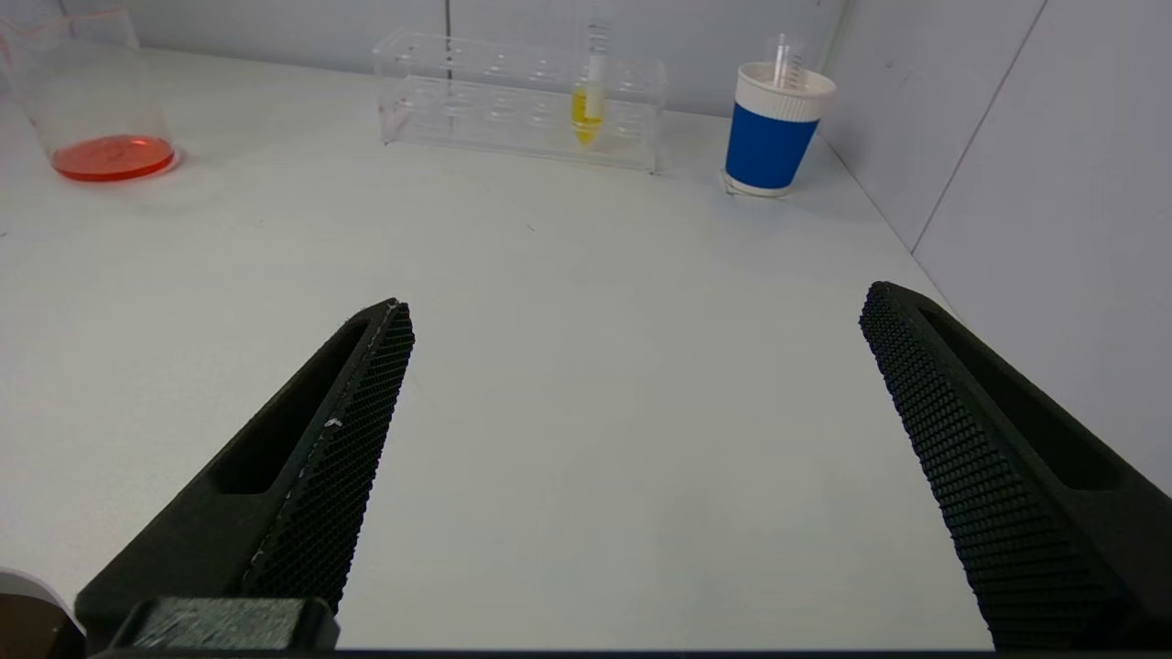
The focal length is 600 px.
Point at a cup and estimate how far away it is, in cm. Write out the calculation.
Position in the image: (779, 113)
Edges: (769, 196), (785, 88)
Size in the image = √((785 - 769)² + (196 - 88)²) = 109 px
Physical size ≈ 9.0 cm
Depth = focal length × physical size / size in the image = 600 × 9.0 / 109 = 49.5 cm
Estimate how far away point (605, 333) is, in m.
0.34
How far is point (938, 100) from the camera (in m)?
0.44
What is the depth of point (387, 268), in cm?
36.6
